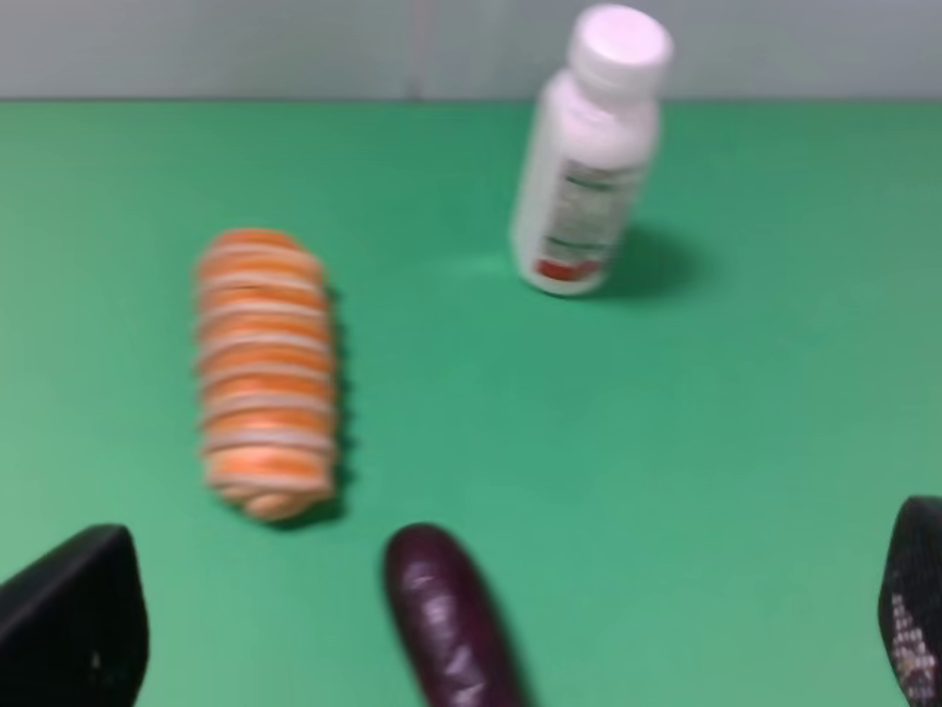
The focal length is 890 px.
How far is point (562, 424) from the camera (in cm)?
38.6
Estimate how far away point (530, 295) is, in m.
0.437
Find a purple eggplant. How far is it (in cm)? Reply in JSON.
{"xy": [452, 637], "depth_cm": 30.5}
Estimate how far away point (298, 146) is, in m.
0.487
